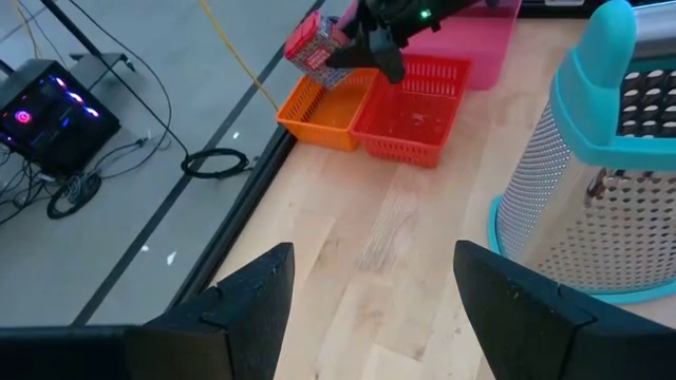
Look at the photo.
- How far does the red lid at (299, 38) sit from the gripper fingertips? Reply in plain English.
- Distance from the claw tips to the red lid at (299, 38) is estimated at 38.4 centimeters.
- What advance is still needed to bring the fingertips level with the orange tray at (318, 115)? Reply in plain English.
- In the gripper's forward direction, the gap from the tips to the orange tray at (318, 115) measures 41.8 centimeters.
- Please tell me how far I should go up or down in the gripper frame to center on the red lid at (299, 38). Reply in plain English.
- For the arm to point straight at the red lid at (299, 38), its up/down shift in the end effector's frame is 9.2 centimeters up.
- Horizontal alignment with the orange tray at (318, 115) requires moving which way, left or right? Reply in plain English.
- The orange tray at (318, 115) lies to the gripper's left.
